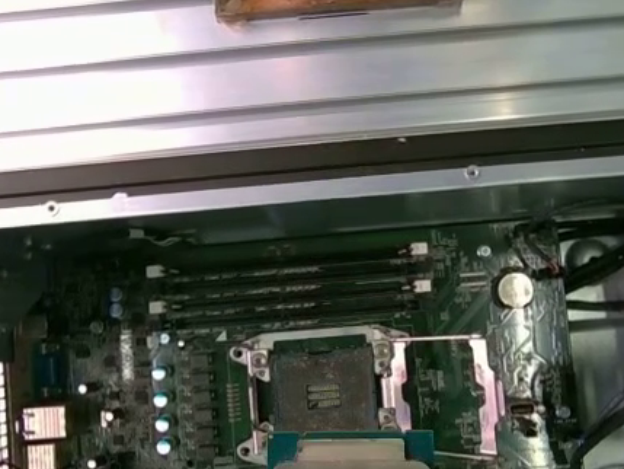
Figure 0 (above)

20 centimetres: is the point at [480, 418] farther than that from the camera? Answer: Yes.
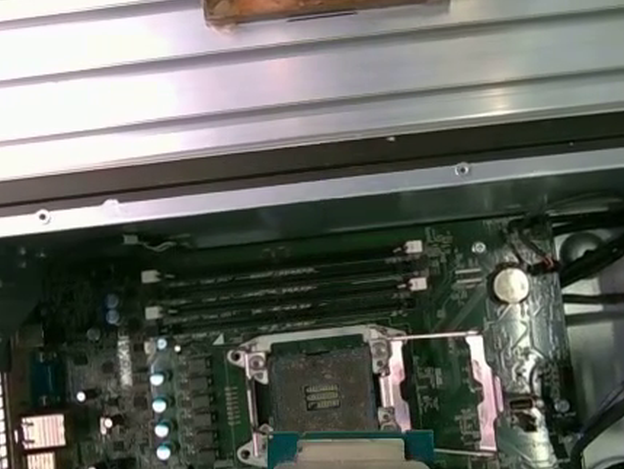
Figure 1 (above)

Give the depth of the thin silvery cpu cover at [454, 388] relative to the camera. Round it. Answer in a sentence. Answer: The depth of the thin silvery cpu cover at [454, 388] is 32 centimetres.
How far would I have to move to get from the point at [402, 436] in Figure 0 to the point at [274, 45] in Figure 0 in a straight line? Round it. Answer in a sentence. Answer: In the real scene, the point at [402, 436] in Figure 0 and the point at [274, 45] in Figure 0 are separated by 28 centimetres, point to point.
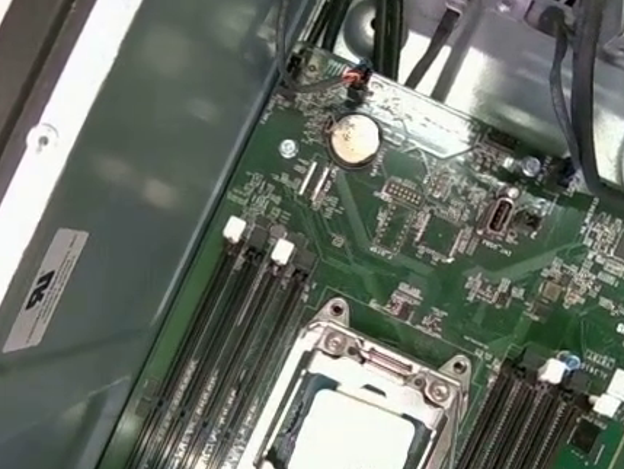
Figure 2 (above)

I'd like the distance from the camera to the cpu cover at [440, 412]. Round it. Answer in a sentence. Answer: The cpu cover at [440, 412] lies at roughly 23 centimetres from the camera.
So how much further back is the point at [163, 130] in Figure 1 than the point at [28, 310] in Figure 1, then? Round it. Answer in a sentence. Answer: The depth of the point at [163, 130] in Figure 1 exceeds that of the point at [28, 310] in Figure 1 by 8 centimetres.
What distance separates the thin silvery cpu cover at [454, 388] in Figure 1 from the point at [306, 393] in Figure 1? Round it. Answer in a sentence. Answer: The direct distance between the thin silvery cpu cover at [454, 388] in Figure 1 and the point at [306, 393] in Figure 1 works out to 8 centimetres.
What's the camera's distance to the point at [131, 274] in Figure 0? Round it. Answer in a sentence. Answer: The camera sees the point at [131, 274] in Figure 0 at a depth of 33 centimetres.
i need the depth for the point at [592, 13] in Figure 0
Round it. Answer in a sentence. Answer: The image puts the point at [592, 13] in Figure 0 at a depth of 37 centimetres.
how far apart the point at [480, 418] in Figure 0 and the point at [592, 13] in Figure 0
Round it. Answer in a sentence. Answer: The segment joining the point at [480, 418] in Figure 0 and the point at [592, 13] in Figure 0 has a length of 26 centimetres.
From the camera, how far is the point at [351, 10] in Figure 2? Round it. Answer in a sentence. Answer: The distance from the camera to the point at [351, 10] in Figure 2 is 26 centimetres.
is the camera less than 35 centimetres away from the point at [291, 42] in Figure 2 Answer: Yes.
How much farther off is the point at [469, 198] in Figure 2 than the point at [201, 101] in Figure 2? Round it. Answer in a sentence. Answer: The point at [469, 198] in Figure 2 is more remote from the camera than the point at [201, 101] in Figure 2 by 6 centimetres.
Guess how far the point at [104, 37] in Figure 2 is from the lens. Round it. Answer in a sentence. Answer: In camera coordinates, the point at [104, 37] in Figure 2 has a depth of 9 centimetres.
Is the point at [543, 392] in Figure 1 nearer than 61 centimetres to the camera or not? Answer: Yes.
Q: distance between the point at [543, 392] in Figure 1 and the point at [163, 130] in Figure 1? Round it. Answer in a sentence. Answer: The segment joining the point at [543, 392] in Figure 1 and the point at [163, 130] in Figure 1 has a length of 27 centimetres.
